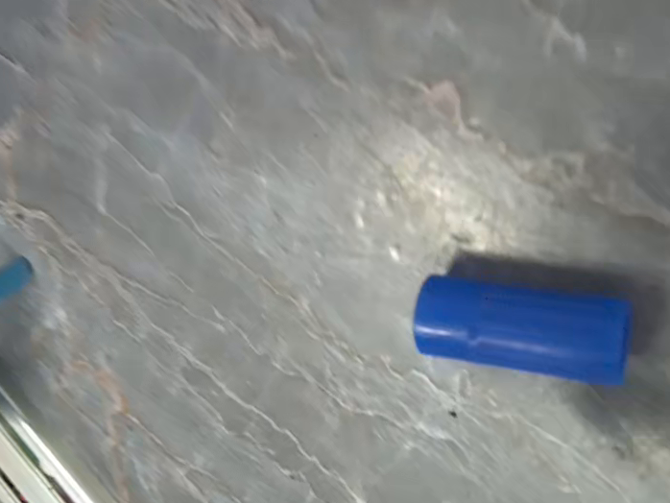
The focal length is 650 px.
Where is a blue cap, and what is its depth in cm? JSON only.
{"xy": [554, 333], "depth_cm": 10.3}
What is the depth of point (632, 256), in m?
0.103
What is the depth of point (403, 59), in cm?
11.1
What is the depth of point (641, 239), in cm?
10.1
